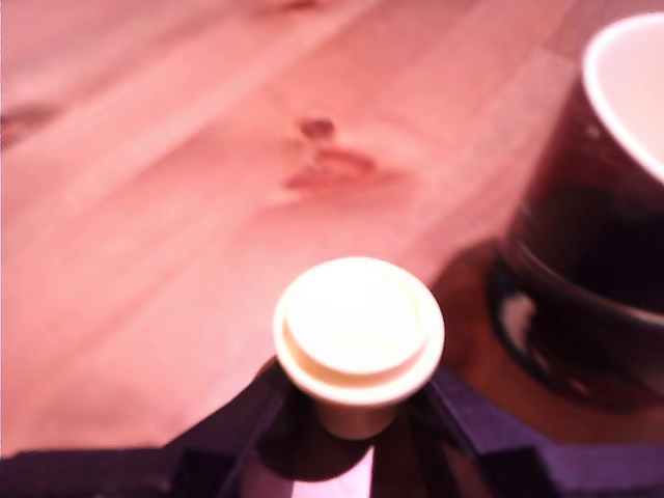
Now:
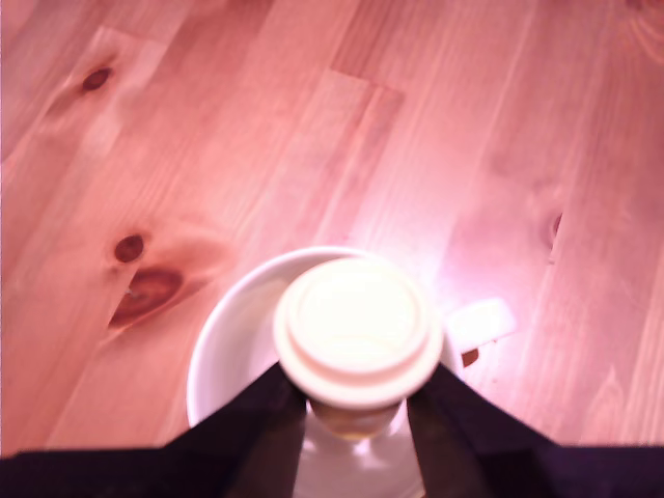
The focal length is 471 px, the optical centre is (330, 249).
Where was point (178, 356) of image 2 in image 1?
[366, 237]
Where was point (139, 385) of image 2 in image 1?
[312, 255]
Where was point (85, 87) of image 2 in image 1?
[291, 6]
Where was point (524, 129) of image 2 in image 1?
out of view
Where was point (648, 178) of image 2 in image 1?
out of view
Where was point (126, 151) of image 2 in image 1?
[326, 55]
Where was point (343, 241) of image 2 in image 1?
hidden
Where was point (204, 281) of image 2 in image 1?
[402, 175]
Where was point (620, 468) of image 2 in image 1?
on the gripper
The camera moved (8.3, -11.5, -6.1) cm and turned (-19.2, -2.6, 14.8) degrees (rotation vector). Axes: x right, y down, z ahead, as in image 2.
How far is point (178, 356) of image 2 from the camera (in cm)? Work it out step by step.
Match in image 1: (366, 237)
Lens distortion: small
Corrected for the turn = (366, 237) rotated by (19.2, 2.6, -14.8) degrees = (365, 60)
Shift in y = 60 - 356 = -296 px
Pixels from centre = 60 - 249 = -189 px
Depth = (focal length * move down - pixels from centre * move ahead) / shift = (471 * (-11.5) - (-189) * (-6.1)) / (-296) = (-5416.5 - 1152.9) / (-296) = -6569.4 / (-296) = 22.2 cm
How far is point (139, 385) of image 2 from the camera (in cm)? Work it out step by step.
Match in image 1: (312, 255)
Lens distortion: small
Corrected for the turn = (312, 255) rotated by (19.2, 2.6, -14.8) degrees = (314, 96)
Shift in y = 96 - 385 = -289 px
Pixels from centre = 96 - 249 = -153 px
Depth = (focal length * move down - pixels from centre * move ahead) / shift = (471 * (-11.5) - (-153) * (-6.1)) / (-289) = (-5416.5 - 933.3) / (-289) = -6349.8 / (-289) = 22.0 cm
